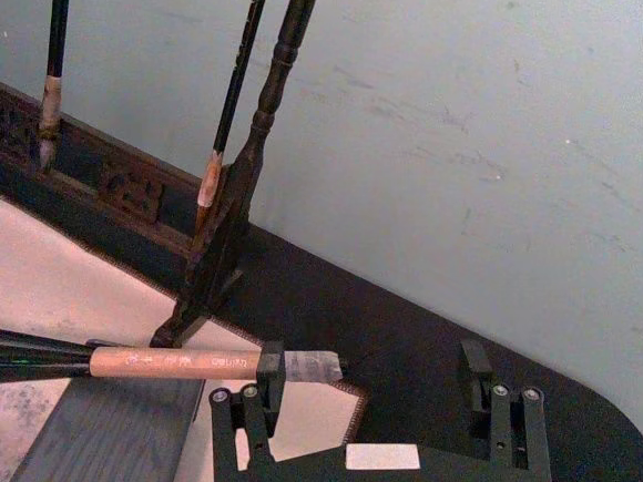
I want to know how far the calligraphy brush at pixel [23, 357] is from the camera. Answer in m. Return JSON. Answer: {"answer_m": 0.201}
